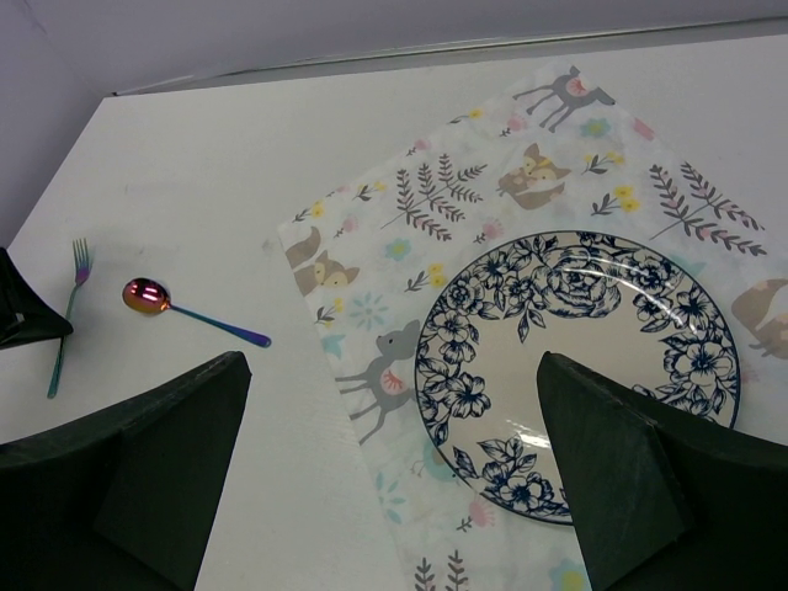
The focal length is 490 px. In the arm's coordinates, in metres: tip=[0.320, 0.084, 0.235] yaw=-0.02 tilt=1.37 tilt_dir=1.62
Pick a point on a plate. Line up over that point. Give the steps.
Plate: pixel (595, 298)
Spot straight below the gripper: (502, 471)
Gap right in the picture: about 0.083 m
Gap up in the picture: about 0.121 m
Picture right, in the arm's axes = (cos(yaw), sin(yaw)) = (cos(-0.02), sin(-0.02)) = (1.000, -0.020)
Picture up, in the arm's axes = (-sin(yaw), cos(yaw)) = (0.020, 1.000)
Move = gap right * picture right + gap up * picture up = 0.083 * (1.000, -0.020) + 0.121 * (0.020, 1.000) = (0.085, 0.119) m
New position = tip + move = (0.320, 0.084) + (0.085, 0.119) = (0.405, 0.203) m
Distance to move = sqrt(0.085^2 + 0.119^2) = 0.146 m
Lined up already (within 0.02 m)? 0.146 >= 0.02, so no
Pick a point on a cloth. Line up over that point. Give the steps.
Cloth: pixel (548, 156)
Spot straight below the gripper: (502, 471)
Gap right in the picture: about 0.073 m
Gap up in the picture: about 0.276 m
Picture right, in the arm's axes = (cos(yaw), sin(yaw)) = (cos(-0.02), sin(-0.02)) = (1.000, -0.020)
Picture up, in the arm's axes = (-sin(yaw), cos(yaw)) = (0.020, 1.000)
Move = gap right * picture right + gap up * picture up = 0.073 * (1.000, -0.020) + 0.276 * (0.020, 1.000) = (0.079, 0.275) m
New position = tip + move = (0.320, 0.084) + (0.079, 0.275) = (0.399, 0.359) m
Distance to move = sqrt(0.079^2 + 0.275^2) = 0.286 m
Lined up already (within 0.02 m)? 0.286 >= 0.02, so no
